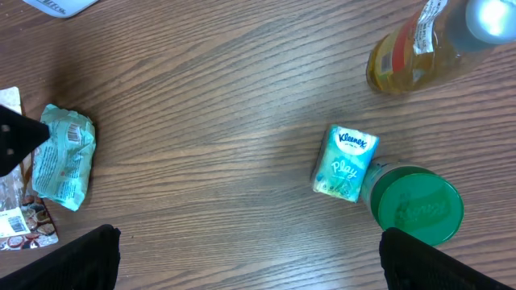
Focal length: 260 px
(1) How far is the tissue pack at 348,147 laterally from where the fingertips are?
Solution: 9.3cm right
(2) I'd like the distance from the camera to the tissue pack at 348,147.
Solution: 26.6cm
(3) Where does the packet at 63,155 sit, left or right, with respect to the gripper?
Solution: left
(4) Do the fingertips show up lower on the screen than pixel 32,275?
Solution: no
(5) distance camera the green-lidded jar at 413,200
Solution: 21.4cm
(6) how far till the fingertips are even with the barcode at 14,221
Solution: 20.4cm
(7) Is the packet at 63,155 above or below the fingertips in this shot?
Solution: above
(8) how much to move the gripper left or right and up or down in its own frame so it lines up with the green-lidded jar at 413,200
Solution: 12.9cm right and 6.1cm down
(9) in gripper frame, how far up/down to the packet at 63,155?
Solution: 8.4cm down
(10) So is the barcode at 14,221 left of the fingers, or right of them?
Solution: left
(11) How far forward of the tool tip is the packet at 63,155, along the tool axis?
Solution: 22.8cm
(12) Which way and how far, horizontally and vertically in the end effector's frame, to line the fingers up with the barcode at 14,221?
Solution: 33.1cm left and 17.2cm down
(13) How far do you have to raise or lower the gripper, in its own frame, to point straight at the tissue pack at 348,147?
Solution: 4.3cm down
